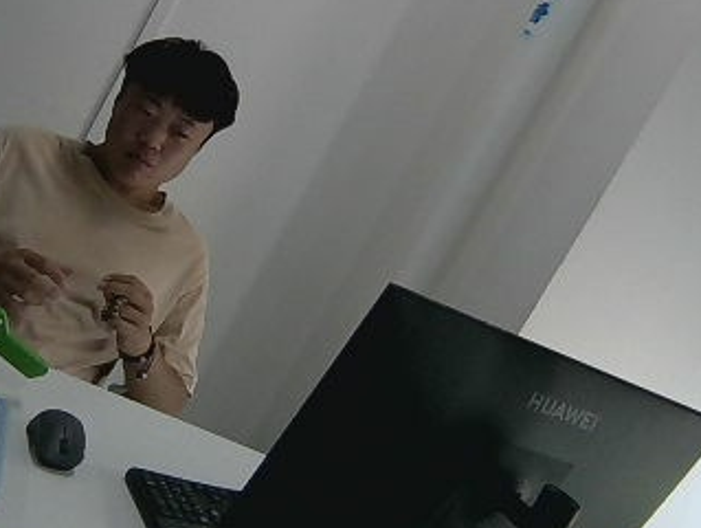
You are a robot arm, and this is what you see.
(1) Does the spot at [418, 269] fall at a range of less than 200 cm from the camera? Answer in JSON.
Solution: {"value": false}
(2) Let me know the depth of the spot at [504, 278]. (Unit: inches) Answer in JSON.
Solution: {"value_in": 96.5}
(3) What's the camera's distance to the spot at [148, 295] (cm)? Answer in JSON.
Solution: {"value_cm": 167.6}
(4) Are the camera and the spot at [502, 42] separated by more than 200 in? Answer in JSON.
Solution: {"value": false}
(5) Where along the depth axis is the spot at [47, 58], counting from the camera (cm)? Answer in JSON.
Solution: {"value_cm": 250.0}
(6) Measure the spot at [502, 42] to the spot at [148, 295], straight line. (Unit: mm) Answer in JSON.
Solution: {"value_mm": 1510}
